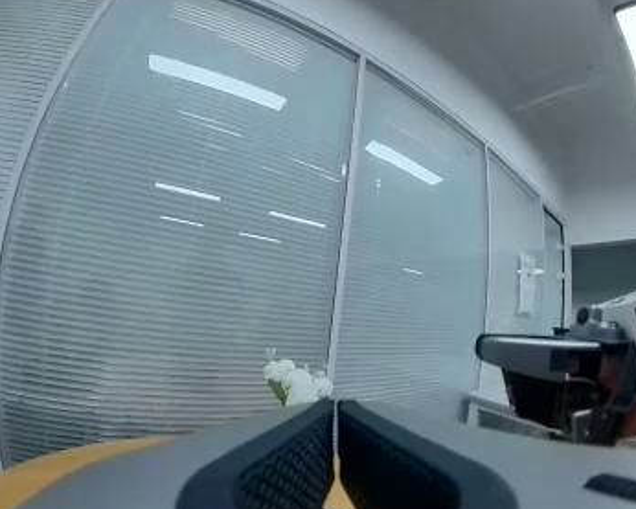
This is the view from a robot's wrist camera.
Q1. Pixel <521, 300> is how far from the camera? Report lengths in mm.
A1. Looks like 1787 millimeters.

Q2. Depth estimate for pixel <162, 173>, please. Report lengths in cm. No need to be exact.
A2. Somewhere near 77 centimeters.

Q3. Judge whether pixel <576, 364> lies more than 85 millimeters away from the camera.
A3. Yes

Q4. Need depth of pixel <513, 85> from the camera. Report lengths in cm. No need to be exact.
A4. The depth is 222 centimeters.

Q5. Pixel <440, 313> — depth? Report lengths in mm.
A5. Depth: 1287 millimeters.

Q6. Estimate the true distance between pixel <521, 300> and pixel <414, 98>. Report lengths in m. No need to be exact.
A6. Approximately 1.62 meters.

